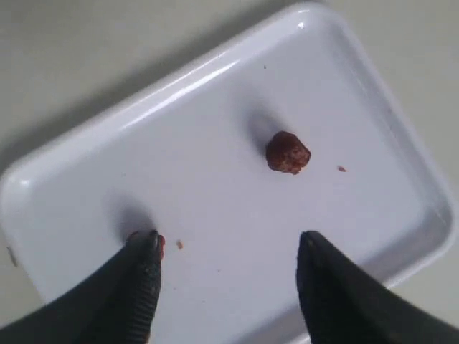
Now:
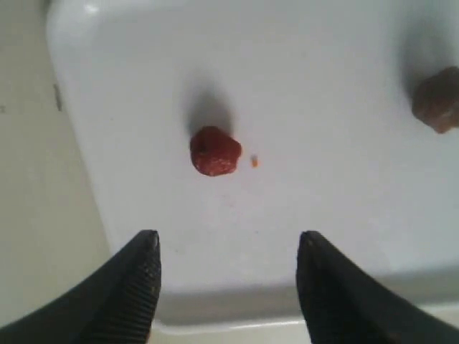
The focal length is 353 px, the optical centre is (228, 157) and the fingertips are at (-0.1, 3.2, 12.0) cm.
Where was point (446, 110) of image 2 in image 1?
[283, 159]
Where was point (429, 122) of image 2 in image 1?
[281, 170]
